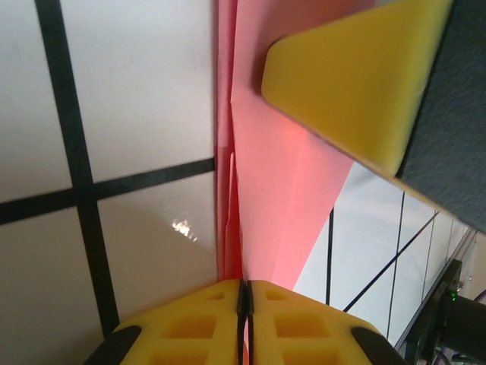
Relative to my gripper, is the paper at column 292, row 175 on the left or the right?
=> Right
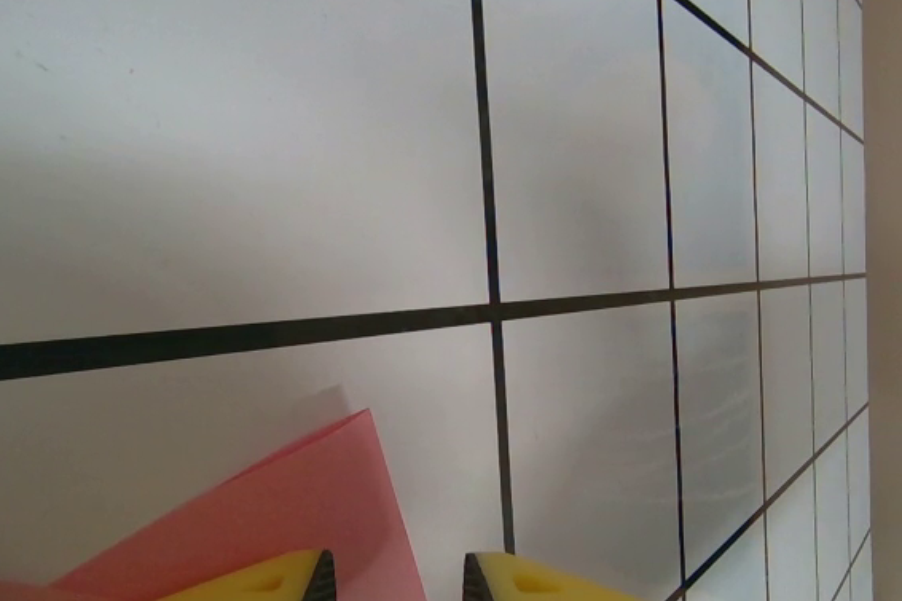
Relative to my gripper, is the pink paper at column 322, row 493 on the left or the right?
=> Left
